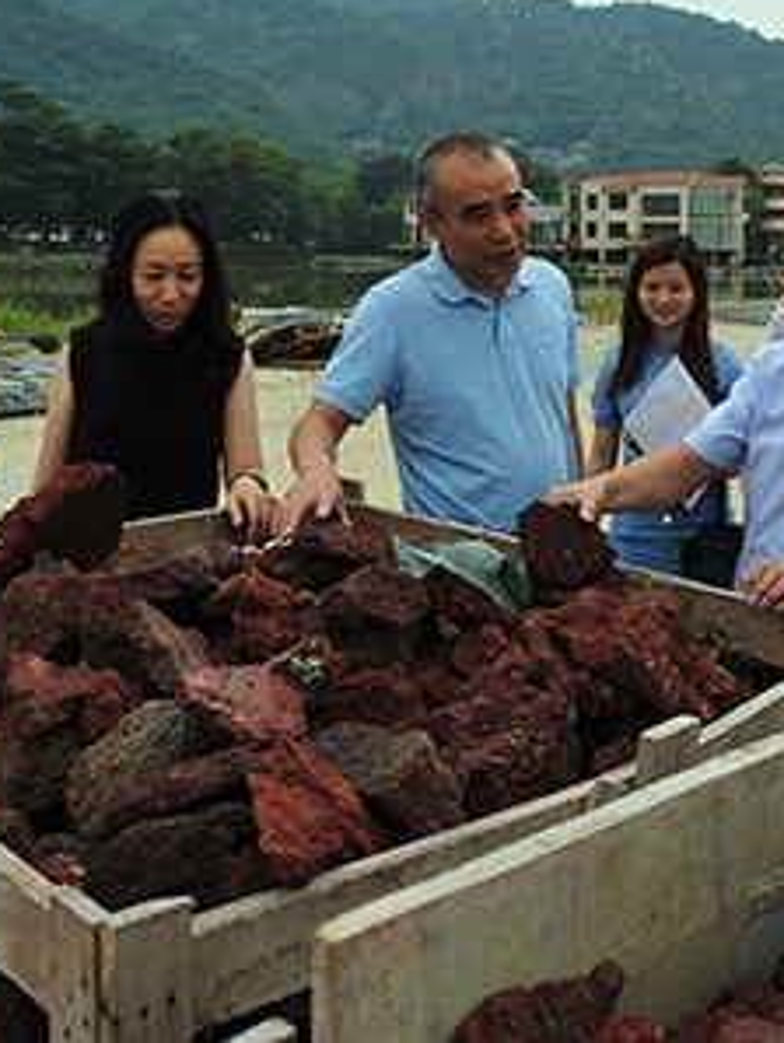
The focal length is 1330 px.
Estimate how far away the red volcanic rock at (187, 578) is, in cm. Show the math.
Opposite edges: (116, 580), (245, 564)
Physical size ~ 27.3 cm
Size in the image = sqrt((245 - 116)**2 + (580 - 564)**2) = 130 px
Distance from the camera = focal length * physical size / size in the image = 1330 * 27.3 / 130 = 279.3 cm
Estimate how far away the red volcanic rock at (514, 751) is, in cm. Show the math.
Opposite edges: (444, 760), (572, 707)
Physical size ~ 22.8 cm
Size in the image = sqrt((572 - 444)**2 + (760 - 707)**2) = 139 px
Distance from the camera = focal length * physical size / size in the image = 1330 * 22.8 / 139 = 218.2 cm
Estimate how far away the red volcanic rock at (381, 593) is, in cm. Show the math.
Opposite edges: (320, 602), (429, 602)
Physical size ~ 21.3 cm
Size in the image = 429 - 320 = 109 px
Distance from the camera = focal length * physical size / size in the image = 1330 * 21.3 / 109 = 259.9 cm
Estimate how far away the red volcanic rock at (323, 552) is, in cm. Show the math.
Opposite edges: (268, 575), (376, 530)
Physical size ~ 26.5 cm
Size in the image = sqrt((376 - 268)**2 + (575 - 530)**2) = 117 px
Distance from the camera = focal length * physical size / size in the image = 1330 * 26.5 / 117 = 301.2 cm
